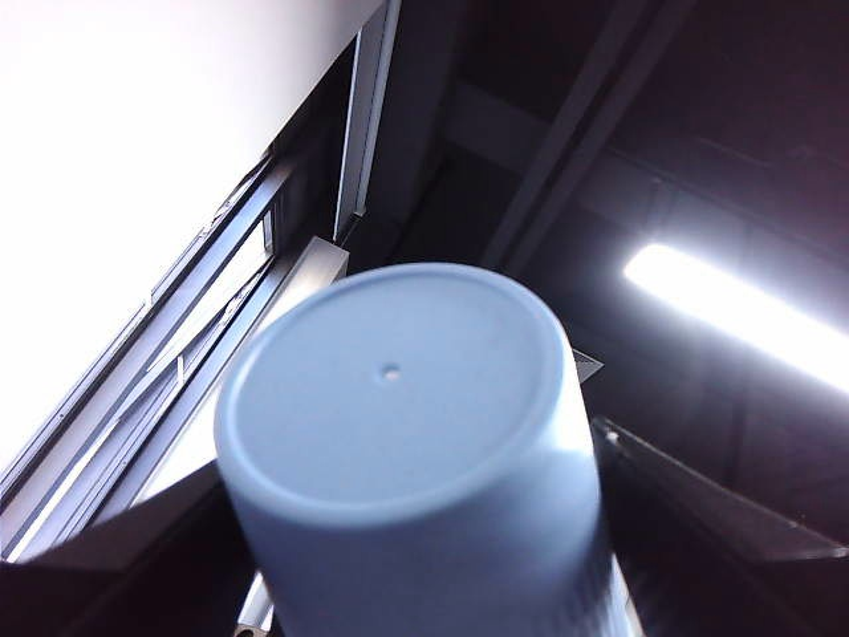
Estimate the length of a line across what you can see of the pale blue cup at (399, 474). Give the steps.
Real span ~ 5.4 cm
Opposite edges: (234, 509), (589, 434)
Span in the image = sqrt((589 - 234)**2 + (509 - 434)**2) = 363 px
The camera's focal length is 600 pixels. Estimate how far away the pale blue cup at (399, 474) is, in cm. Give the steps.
Distance from the camera = focal length * real span / span in the image = 600 * 5.4 / 363 = 8.9 cm
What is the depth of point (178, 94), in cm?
125.7
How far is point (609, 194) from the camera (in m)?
2.79
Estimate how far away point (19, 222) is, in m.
1.03
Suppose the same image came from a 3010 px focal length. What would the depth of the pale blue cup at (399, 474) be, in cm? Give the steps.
Distance from the camera = focal length * real span / span in the image = 3010 * 5.4 / 363 = 44.8 cm
